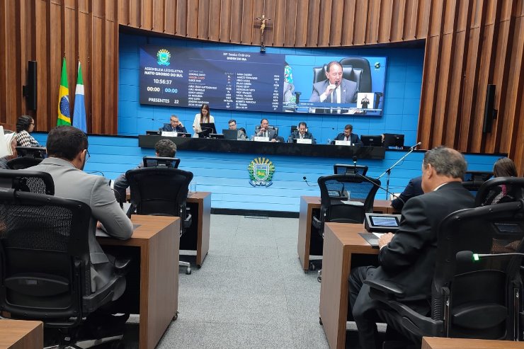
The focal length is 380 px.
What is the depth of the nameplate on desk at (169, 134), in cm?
567.6
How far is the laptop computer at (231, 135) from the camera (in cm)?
591.4
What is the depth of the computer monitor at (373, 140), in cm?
576.2
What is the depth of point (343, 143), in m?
5.89
